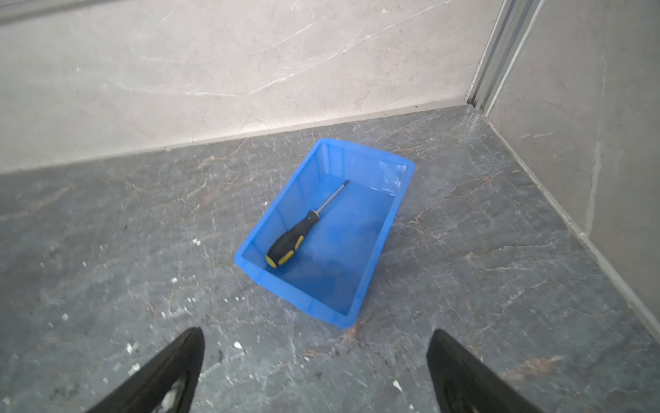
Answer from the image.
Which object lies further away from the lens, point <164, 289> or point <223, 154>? point <223, 154>
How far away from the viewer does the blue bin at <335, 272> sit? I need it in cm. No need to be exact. 27 cm
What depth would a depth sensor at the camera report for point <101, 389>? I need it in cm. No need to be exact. 24 cm
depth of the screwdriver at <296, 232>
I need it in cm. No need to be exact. 29 cm
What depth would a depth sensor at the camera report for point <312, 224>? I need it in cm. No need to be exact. 30 cm
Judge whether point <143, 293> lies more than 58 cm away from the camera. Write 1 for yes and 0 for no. 0
